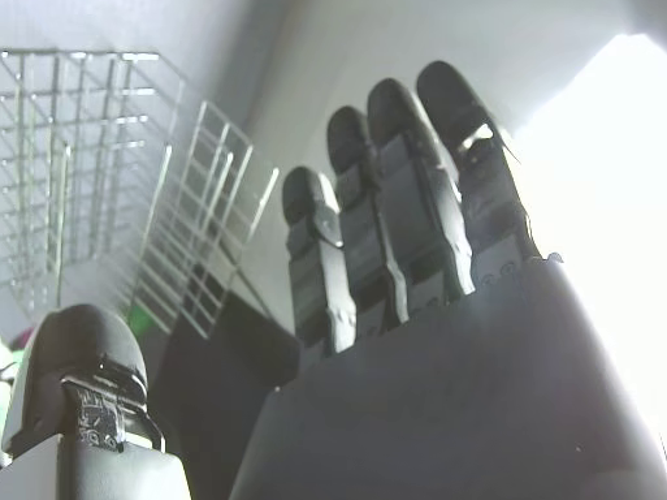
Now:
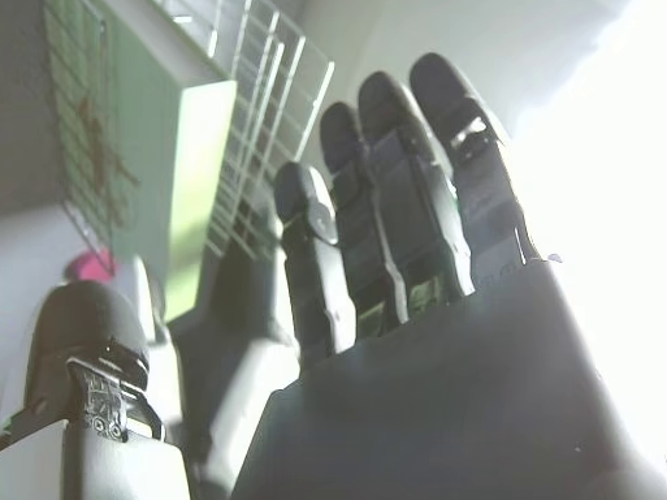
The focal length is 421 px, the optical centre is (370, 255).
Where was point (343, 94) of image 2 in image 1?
hidden
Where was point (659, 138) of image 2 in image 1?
[569, 231]
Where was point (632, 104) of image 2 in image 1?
[544, 202]
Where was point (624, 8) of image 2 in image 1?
[532, 123]
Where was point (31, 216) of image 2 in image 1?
out of view
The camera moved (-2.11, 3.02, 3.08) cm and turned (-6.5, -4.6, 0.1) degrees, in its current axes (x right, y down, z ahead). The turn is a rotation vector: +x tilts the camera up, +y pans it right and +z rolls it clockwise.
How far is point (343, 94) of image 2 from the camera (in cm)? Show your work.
Match in image 1: hidden, so can't triangulate
Depth ≈ 46.4 cm
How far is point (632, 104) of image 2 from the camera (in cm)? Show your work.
Match in image 1: (544, 202)
Lens distortion: small
Without the rotation = (544, 202) rotated by (6.5, 4.6, -0.1) degrees = (589, 149)
Parallax in y = 149 - 104 = 45 px
Pixels from centre = 149 - 255 = -106 px
Depth = (focal length * move down - pixels from centre * move ahead) / parallax = (421 * 3.02 - (-106) * 3.08) / 45 = (1271.42 - (-326.48)) / 45 = 1597.9 / 45 = 35.5 cm
